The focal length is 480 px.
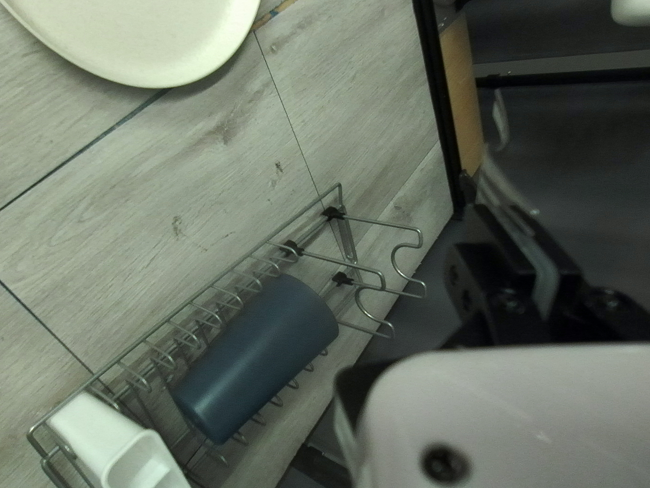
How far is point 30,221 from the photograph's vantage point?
33.0cm

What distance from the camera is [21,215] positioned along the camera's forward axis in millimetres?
324

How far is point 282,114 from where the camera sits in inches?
19.97

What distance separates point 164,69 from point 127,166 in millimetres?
85

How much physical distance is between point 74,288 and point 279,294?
18.2cm

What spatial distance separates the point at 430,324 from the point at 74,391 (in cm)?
54.1

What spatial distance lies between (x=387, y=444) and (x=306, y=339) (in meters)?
0.388

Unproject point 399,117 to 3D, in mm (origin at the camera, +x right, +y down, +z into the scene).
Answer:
(103, -178, 688)

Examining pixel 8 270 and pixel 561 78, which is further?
pixel 561 78

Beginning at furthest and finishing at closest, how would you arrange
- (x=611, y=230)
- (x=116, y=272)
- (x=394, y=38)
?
(x=611, y=230)
(x=394, y=38)
(x=116, y=272)

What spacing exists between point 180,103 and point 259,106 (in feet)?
0.307

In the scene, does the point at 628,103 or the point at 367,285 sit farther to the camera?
the point at 628,103

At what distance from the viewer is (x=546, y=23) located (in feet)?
3.069

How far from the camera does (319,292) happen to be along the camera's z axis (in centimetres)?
61.4

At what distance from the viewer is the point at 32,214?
330mm

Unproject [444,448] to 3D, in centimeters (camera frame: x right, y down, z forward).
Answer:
(1.7, 2.9, 7.1)

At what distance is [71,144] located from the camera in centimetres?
34.3

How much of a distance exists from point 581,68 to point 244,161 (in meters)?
0.769

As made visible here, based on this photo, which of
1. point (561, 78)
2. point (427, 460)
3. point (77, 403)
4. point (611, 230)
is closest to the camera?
point (427, 460)

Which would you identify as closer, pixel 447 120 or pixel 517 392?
pixel 517 392

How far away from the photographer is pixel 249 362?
1.412ft

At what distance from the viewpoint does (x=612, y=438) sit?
7.1cm

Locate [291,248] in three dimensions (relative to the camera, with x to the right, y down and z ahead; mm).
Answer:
(-38, 5, 543)
